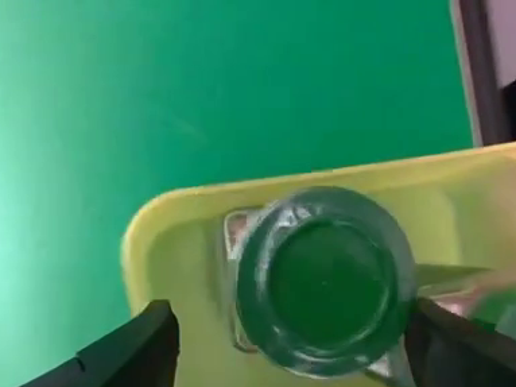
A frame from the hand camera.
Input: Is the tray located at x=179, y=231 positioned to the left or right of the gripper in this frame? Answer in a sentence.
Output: To center on the tray located at x=179, y=231, the arm must translate left.
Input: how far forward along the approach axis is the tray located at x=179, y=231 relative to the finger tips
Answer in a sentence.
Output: In the gripper's forward direction, the gap from the tips to the tray located at x=179, y=231 measures 3.5 inches.
